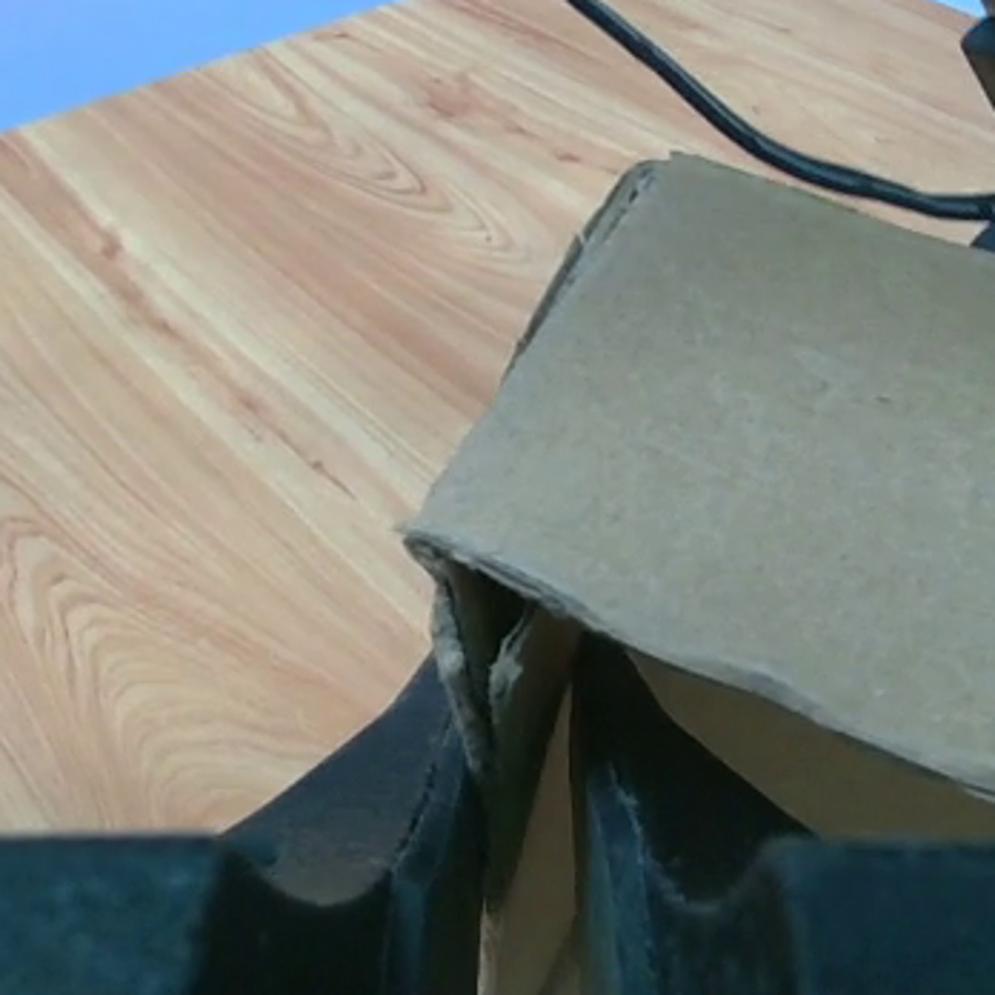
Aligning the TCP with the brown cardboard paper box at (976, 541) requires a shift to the right.
